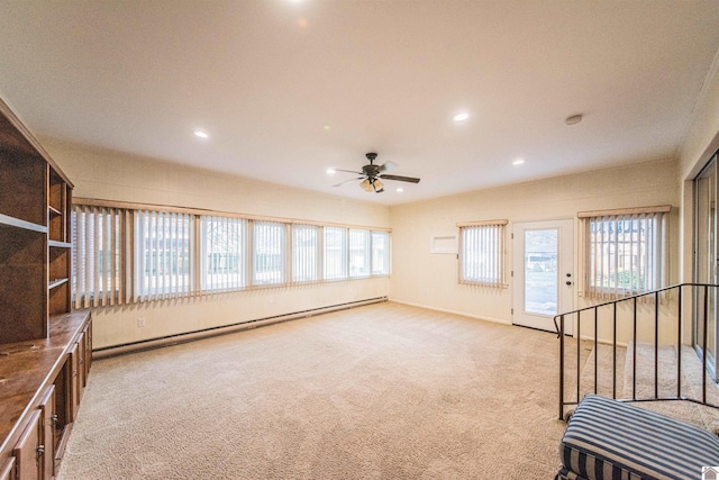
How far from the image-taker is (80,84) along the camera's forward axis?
219 cm

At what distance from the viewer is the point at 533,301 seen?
5129mm

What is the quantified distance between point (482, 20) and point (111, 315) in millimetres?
5047

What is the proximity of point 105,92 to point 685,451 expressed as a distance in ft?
14.4

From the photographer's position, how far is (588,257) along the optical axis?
452 centimetres

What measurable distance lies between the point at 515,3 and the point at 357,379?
3.34 meters

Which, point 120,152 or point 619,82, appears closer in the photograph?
point 619,82

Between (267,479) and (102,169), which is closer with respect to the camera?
(267,479)

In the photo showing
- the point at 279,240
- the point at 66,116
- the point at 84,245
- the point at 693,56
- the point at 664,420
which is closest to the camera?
the point at 664,420

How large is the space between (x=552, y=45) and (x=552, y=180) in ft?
12.6

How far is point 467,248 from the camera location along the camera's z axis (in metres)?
6.05

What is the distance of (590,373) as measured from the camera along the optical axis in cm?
321

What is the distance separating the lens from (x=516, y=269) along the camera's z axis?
5.34 meters

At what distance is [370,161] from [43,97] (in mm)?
3172

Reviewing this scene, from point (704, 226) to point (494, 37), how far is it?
342 cm

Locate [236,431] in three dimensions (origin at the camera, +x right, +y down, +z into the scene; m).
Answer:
(-0.98, 1.52, 2.22)

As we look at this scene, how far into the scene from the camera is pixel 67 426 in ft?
7.00

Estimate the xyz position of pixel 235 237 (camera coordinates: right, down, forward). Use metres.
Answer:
(-2.17, -0.04, 4.90)

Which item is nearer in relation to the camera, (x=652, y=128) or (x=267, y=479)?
(x=267, y=479)

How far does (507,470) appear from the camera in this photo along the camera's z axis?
184cm

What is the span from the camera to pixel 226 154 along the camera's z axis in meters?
3.78

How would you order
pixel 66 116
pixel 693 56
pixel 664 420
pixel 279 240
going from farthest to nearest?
pixel 279 240, pixel 66 116, pixel 693 56, pixel 664 420

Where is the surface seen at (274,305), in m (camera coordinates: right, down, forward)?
(-1.63, 1.25, 5.39)
